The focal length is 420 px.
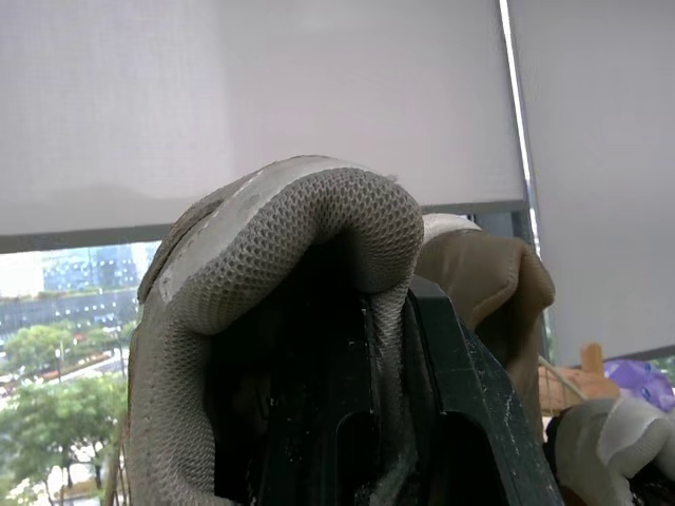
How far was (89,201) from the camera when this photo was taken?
0.741 metres

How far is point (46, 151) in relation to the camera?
72.4cm

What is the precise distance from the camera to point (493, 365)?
70 mm

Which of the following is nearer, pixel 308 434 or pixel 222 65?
pixel 308 434

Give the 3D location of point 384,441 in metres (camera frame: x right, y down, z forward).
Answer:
(0.007, 0.030, 0.068)

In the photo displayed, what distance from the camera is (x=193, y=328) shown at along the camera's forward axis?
61 millimetres

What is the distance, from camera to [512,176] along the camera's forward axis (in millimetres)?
1044

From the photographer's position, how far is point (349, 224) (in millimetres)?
64

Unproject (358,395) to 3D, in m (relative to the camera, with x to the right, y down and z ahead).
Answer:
(0.003, 0.020, 0.060)

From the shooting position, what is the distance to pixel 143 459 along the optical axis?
0.062 metres

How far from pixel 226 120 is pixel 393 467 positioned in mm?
860

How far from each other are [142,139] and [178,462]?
835 mm

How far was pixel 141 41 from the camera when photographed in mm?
800

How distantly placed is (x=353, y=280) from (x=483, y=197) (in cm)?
100.9

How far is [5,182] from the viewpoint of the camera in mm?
697

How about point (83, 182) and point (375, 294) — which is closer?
point (375, 294)

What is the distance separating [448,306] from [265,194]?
3.9 cm

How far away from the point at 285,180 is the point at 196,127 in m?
0.838

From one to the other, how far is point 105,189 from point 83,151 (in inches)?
3.07

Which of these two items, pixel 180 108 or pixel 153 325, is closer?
pixel 153 325

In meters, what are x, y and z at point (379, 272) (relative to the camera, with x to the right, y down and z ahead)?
(0.007, 0.003, 0.070)
